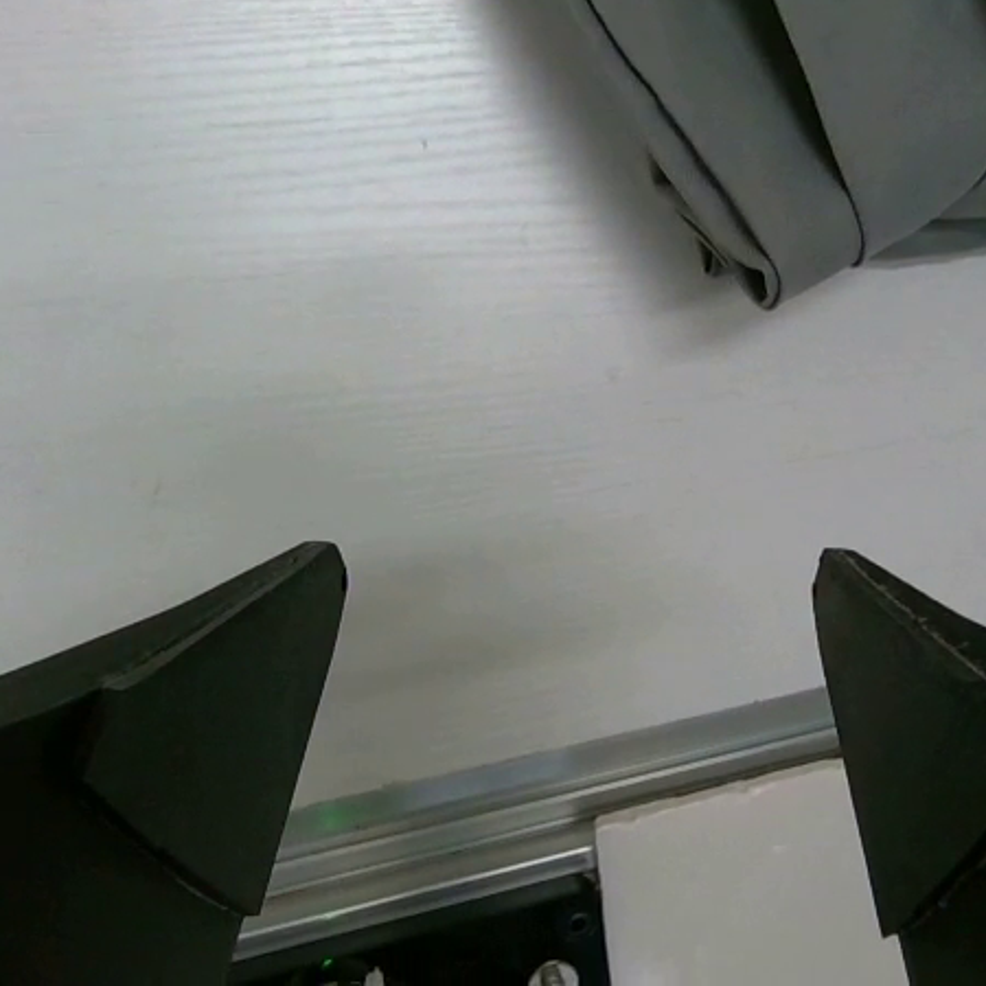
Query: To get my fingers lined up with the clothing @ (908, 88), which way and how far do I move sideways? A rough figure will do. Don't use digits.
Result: Nine centimetres right.
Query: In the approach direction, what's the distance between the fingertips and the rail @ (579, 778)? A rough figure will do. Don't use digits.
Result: Three centimetres.
